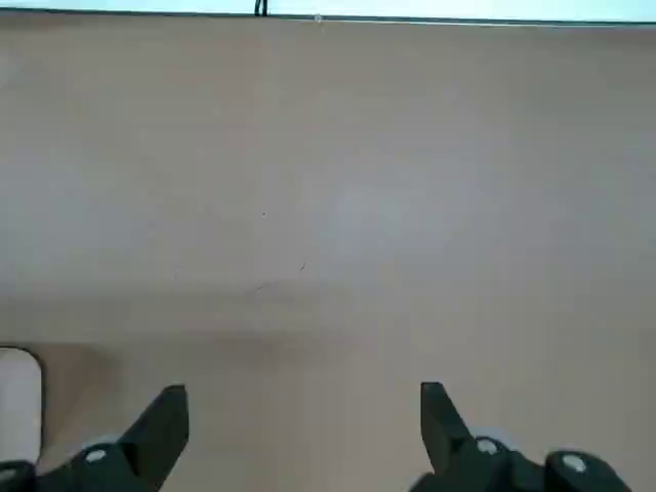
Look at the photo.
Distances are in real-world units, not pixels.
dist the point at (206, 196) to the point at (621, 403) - 25 inches
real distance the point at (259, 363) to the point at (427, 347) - 9 inches
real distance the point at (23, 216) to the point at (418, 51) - 23 inches
